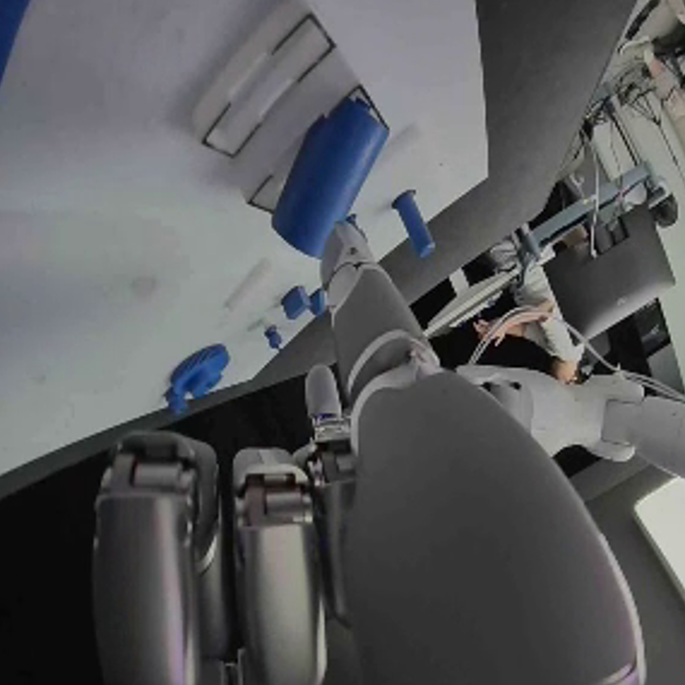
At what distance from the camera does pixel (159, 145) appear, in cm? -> 11.8 centimeters.
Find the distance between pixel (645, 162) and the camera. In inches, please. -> I'd estimate 34.4 inches.
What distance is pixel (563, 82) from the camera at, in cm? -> About 21.3 centimeters.
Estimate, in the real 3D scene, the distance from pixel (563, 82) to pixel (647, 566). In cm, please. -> Best guess: 194.2 centimeters.
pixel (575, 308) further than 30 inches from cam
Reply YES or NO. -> YES
